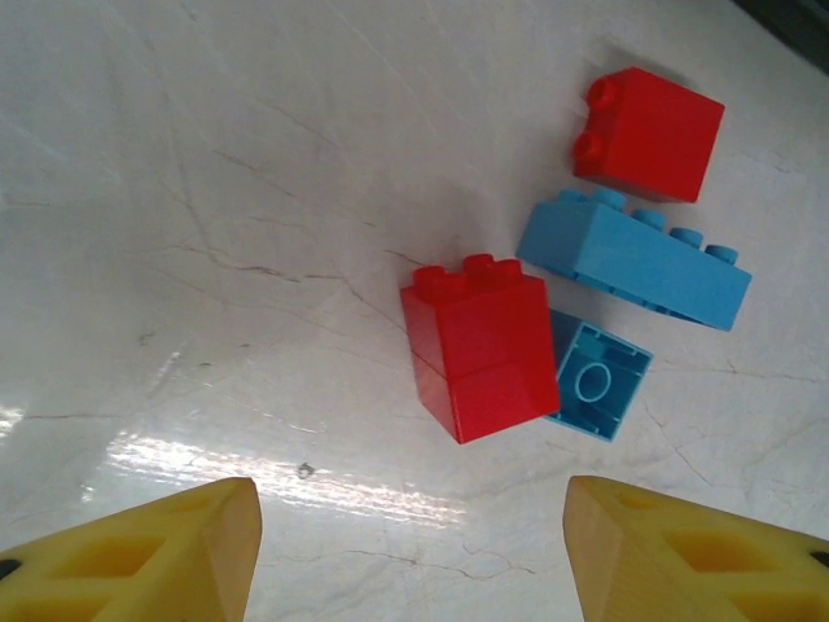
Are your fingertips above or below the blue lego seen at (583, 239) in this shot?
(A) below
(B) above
(A) below
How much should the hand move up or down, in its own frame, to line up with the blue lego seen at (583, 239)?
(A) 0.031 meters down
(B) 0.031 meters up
(B) 0.031 meters up
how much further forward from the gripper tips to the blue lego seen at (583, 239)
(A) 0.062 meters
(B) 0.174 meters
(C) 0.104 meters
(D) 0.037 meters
(A) 0.062 meters
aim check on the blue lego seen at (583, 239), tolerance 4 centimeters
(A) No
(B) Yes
(A) No
